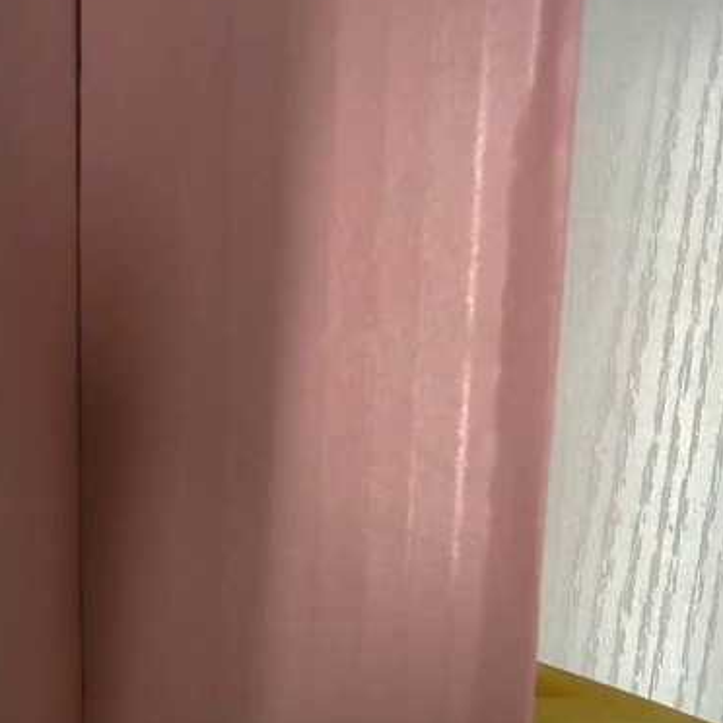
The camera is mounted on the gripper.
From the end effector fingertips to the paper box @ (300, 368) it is 54 millimeters.
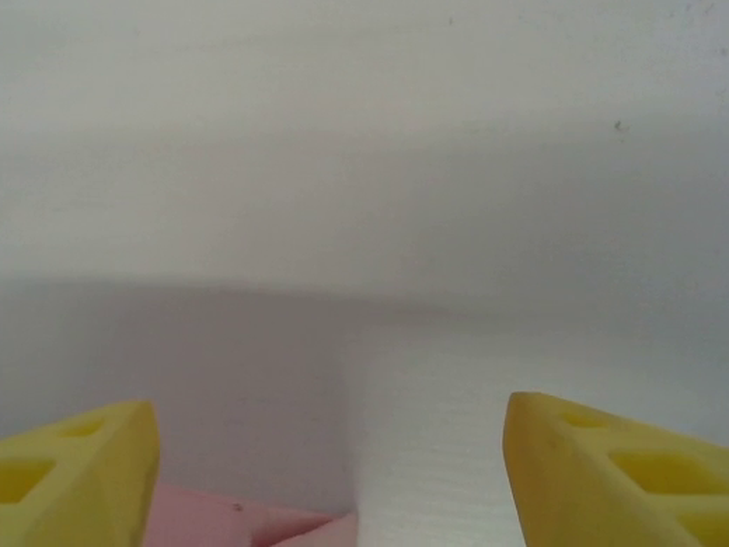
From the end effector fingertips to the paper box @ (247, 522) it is 159 millimeters.
